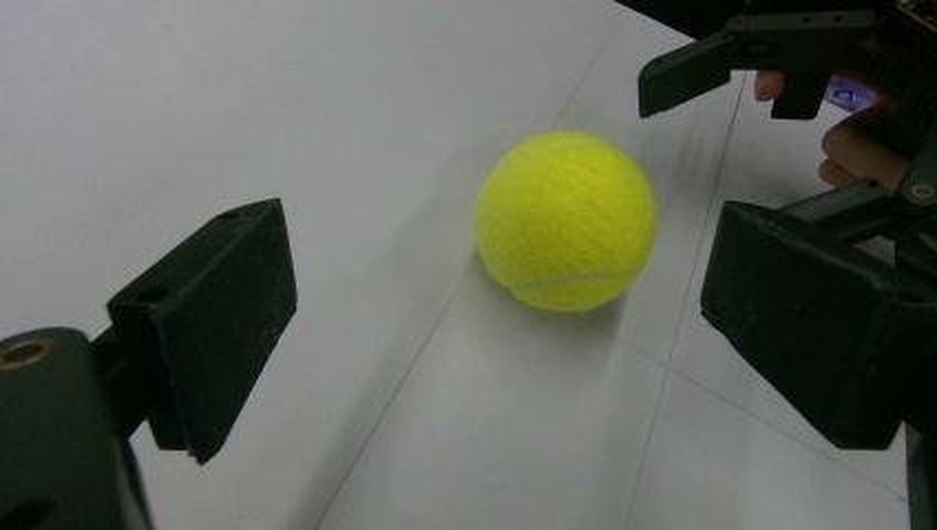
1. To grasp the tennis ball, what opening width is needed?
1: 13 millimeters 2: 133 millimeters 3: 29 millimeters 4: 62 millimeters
4
